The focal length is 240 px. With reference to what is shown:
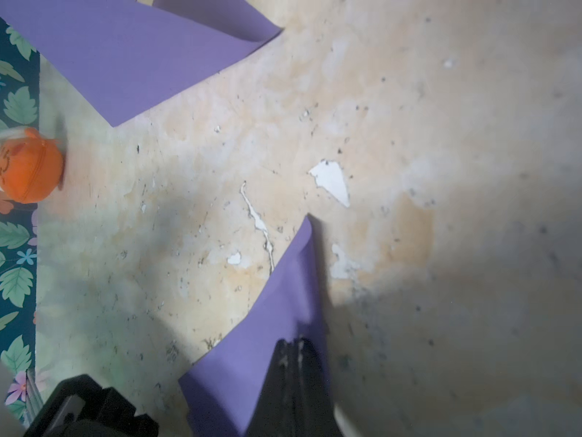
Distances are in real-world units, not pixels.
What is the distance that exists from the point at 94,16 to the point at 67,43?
3.7 centimetres

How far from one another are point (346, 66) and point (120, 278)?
236 mm

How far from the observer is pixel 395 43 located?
0.263 ft

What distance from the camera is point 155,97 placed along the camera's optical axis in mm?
167

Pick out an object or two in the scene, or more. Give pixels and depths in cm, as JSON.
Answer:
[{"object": "orange plush toy", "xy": [24, 170], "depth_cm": 30.2}, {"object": "paper", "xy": [257, 341], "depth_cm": 11.3}]

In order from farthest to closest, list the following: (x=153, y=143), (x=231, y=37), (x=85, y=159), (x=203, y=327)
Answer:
(x=85, y=159) → (x=153, y=143) → (x=203, y=327) → (x=231, y=37)

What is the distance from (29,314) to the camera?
53.2 cm

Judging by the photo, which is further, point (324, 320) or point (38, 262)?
point (38, 262)

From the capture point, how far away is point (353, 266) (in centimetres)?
8.8

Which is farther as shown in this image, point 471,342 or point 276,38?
point 276,38

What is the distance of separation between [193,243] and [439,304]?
0.126 metres

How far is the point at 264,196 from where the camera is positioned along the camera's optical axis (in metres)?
0.113

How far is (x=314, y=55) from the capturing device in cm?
9.8

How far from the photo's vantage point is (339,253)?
91 mm

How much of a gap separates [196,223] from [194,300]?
43 millimetres

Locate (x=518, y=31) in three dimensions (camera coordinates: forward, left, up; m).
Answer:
(0.063, -0.058, 0.045)

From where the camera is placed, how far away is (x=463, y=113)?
0.070 metres

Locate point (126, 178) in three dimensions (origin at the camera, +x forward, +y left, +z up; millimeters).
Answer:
(208, 143, 33)
